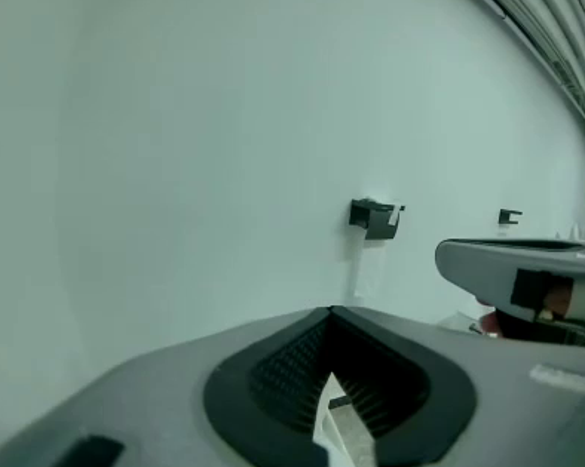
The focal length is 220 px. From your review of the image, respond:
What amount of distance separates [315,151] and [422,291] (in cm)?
86.7

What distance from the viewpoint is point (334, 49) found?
0.638m

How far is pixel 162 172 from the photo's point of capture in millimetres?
630

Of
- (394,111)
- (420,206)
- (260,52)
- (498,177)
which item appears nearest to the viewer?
(260,52)

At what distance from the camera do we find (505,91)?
90.4cm

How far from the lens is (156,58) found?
0.525m

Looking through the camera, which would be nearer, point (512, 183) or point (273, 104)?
point (273, 104)

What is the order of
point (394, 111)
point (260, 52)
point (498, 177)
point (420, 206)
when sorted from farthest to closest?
point (498, 177), point (420, 206), point (394, 111), point (260, 52)

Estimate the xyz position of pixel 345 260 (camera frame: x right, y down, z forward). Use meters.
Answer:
(0.203, 0.107, 0.860)

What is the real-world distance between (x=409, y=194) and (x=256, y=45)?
2.707 feet

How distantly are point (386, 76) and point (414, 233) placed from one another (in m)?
0.694

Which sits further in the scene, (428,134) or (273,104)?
(428,134)

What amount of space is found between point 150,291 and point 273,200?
52.0cm

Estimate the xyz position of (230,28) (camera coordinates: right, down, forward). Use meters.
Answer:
(-0.222, -0.651, 0.546)

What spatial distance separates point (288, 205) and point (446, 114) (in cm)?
87.4

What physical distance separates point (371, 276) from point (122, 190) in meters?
0.921

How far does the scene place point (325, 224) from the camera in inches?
31.66

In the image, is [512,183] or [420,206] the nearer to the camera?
[420,206]

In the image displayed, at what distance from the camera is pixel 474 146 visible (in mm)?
915

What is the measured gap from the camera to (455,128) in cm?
85.4

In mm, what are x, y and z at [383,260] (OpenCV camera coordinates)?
(360, 113, 850)

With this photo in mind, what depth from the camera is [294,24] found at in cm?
58.2

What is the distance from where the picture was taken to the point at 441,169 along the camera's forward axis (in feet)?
2.905
